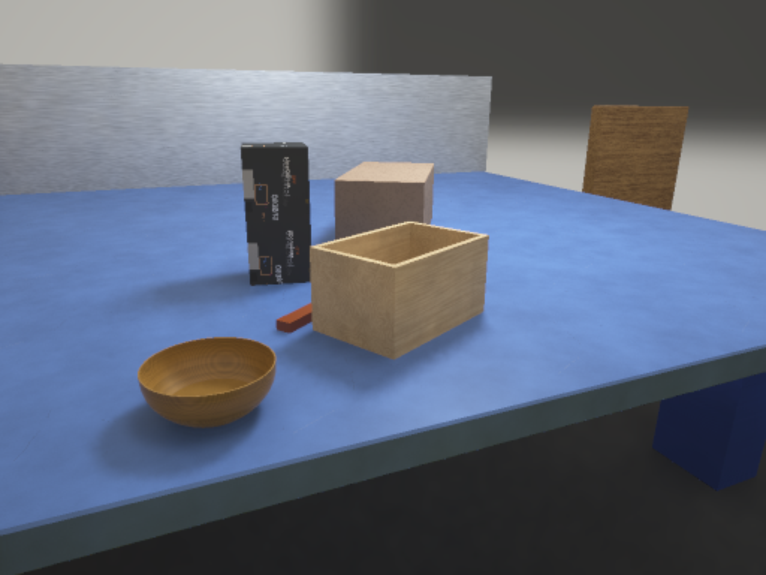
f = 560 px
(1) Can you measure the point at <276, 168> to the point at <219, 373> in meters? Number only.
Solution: 0.275
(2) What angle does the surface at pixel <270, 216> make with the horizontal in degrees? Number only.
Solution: 90
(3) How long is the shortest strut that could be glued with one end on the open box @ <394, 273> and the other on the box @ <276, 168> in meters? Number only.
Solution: 0.106
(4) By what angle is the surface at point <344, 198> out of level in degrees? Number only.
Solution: 90
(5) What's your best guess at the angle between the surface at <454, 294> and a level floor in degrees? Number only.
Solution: 90
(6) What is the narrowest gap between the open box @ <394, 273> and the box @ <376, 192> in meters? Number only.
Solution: 0.178
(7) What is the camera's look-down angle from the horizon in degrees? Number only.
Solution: 19
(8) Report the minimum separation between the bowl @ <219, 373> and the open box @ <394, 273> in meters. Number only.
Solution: 0.098
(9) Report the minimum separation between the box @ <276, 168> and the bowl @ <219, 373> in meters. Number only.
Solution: 0.227
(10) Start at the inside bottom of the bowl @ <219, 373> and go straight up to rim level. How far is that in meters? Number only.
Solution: 0.029
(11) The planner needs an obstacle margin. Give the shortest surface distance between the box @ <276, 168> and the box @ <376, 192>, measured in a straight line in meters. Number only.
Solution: 0.107
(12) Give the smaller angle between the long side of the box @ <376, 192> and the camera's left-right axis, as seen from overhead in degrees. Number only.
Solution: 82
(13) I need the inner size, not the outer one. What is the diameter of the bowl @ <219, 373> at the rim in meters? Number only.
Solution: 0.089
